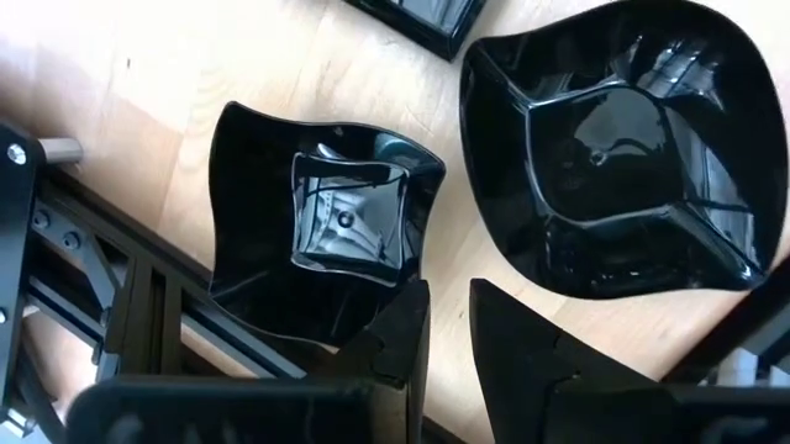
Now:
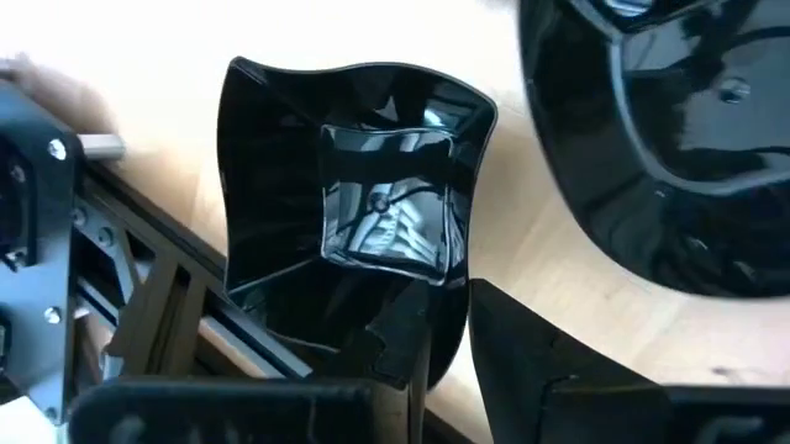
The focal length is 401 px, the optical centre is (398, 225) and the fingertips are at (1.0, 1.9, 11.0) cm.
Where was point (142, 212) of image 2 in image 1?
[109, 218]
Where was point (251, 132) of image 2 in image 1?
[238, 162]
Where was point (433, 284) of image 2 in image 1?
[388, 286]
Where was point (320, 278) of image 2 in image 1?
[292, 280]
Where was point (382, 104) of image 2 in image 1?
[350, 144]
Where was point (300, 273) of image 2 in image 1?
[274, 276]
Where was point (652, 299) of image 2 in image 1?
[543, 298]
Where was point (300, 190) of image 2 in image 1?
[276, 208]
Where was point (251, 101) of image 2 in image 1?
[240, 137]
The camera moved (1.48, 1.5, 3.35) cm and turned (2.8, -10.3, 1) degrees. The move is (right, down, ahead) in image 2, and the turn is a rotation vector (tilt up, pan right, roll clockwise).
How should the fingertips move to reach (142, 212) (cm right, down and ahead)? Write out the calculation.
Match in image 1: (109, 218)
Lens distortion: small
Without the rotation = (109, 218) rotated by (-2.8, 10.3, -1) degrees = (207, 241)
Parallax in x = 207 - 142 = 65 px
Pixels from centre = 207 - 398 = -191 px
Depth = (focal length * move right - pixels from centre * move ahead) / parallax = (401 * 1.48 - (-191) * 3.35) / 65 = (593.48 - (-639.85)) / 65 = 1233.33 / 65 = 19.0 cm
Right of the camera = (x - centre x) * depth / focal length = (142 - 398) * 19.0 / 401 = -12.1 cm
Down from the camera = (y - centre y) * depth / focal length = (212 - 225) * 19.0 / 401 = -0.6 cm
Offset = (right, down, depth) - fingertips = (-12.1, -0.6, 19.0) - (1.0, 1.9, 11.0) = (-13.1, -2.5, 8.0) cm
Between the fingers? no
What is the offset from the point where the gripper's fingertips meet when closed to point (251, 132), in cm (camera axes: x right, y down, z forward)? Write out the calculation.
Match in image 1: (238, 162)
Lens distortion: small
Without the rotation = (238, 162) rotated by (-2.8, 10.3, -1) degrees = (317, 187)
Parallax in x = 317 - 251 = 66 px
Pixels from centre = 317 - 398 = -81 px
Depth = (focal length * move right - pixels from centre * move ahead) / parallax = (401 * 1.48 - (-81) * 3.35) / 66 = (593.48 - (-271.35)) / 66 = 864.83 / 66 = 13.1 cm
Right of the camera = (x - centre x) * depth / focal length = (251 - 398) * 13.1 / 401 = -4.8 cm
Down from the camera = (y - centre y) * depth / focal length = (132 - 225) * 13.1 / 401 = -3.0 cm
Offset = (right, down, depth) - fingertips = (-4.8, -3.0, 13.1) - (1.0, 1.9, 11.0) = (-5.8, -4.9, 2.1) cm
Between the fingers? no
